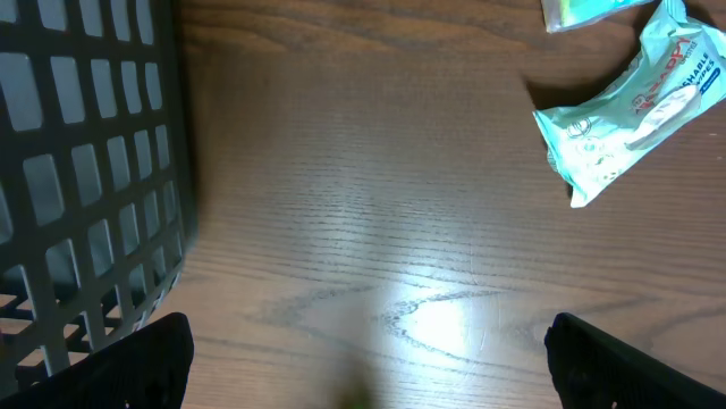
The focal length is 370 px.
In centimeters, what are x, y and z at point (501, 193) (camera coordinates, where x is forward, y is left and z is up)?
(27.0, -10.0, 0.9)

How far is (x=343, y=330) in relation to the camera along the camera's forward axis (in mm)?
320

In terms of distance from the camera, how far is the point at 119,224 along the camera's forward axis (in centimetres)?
18.5

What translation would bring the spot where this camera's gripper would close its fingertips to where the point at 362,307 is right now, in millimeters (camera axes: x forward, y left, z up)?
(216, 2, -52)

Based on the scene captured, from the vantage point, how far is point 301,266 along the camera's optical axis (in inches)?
11.99

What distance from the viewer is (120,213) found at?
0.611ft

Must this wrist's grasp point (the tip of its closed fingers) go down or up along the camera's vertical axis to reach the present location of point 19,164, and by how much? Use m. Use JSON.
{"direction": "up", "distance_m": 0.048}

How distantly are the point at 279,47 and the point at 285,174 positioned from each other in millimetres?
90

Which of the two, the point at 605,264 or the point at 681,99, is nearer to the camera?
the point at 681,99

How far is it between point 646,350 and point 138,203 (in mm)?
387

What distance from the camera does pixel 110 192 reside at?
177 mm

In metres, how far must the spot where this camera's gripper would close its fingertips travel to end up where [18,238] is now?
0.13

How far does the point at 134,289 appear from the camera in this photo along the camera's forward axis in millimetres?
203

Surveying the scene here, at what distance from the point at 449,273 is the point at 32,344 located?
0.25 m

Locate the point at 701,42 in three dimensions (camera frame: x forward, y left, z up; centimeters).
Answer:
(19.7, -18.1, 8.8)

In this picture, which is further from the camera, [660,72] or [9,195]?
[660,72]

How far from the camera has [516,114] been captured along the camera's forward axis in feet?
0.83

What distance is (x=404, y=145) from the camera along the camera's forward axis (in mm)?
265

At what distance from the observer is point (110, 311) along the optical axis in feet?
0.63

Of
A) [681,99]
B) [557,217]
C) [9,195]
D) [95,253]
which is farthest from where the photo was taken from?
[557,217]

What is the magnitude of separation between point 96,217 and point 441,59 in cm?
21.7

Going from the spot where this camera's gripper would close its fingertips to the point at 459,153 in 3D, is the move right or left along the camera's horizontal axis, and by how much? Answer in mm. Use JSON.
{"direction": "right", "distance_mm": 68}

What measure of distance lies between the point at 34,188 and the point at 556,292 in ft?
1.06

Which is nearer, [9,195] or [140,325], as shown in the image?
[9,195]

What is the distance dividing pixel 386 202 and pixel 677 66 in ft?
0.62

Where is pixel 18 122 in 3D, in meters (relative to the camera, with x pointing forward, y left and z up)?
(0.128, 0.122, 0.029)

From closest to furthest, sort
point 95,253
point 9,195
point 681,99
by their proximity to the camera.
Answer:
point 9,195
point 95,253
point 681,99
